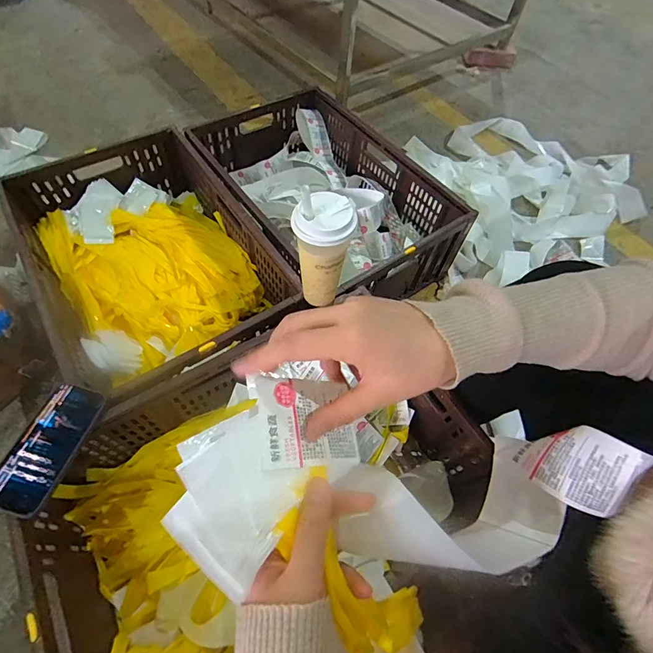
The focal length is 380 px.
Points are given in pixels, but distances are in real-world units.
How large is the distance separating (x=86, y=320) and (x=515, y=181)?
1165 millimetres

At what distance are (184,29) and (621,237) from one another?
190.5 centimetres

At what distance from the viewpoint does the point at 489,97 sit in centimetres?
152.2

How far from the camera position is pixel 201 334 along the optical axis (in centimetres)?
79.5

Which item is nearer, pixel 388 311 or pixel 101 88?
pixel 388 311

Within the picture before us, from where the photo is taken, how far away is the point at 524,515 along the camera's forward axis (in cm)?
31.8

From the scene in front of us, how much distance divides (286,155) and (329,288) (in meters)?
0.607

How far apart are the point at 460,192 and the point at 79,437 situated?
1128 mm

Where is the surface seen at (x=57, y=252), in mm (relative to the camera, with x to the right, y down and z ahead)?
(-588, -161, 807)

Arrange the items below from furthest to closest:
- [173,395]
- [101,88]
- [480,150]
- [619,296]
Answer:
[101,88], [480,150], [173,395], [619,296]

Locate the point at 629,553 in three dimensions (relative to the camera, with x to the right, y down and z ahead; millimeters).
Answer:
(180, 135, 233)

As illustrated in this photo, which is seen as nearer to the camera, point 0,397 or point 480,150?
point 0,397

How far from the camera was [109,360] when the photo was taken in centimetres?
70.2

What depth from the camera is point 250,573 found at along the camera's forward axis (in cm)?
20.0

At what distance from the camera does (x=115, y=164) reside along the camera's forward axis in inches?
34.31

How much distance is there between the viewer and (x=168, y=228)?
88.9 cm

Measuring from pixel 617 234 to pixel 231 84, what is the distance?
1.468 metres

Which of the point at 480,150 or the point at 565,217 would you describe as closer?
the point at 565,217

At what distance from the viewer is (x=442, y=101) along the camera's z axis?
1471 millimetres

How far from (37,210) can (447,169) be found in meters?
1.104

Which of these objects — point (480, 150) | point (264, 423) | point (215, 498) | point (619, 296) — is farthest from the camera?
point (480, 150)

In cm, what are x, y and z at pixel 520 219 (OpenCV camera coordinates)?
(56.1, -31.2, 109.9)

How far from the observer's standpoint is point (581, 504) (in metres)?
0.285
